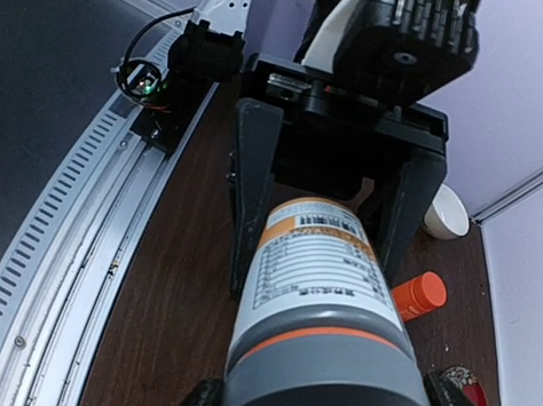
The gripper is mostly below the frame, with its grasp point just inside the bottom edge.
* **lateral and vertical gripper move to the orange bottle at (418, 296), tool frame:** 13.2 cm to the right, 24.5 cm down
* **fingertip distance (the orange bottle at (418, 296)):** 43.7 cm
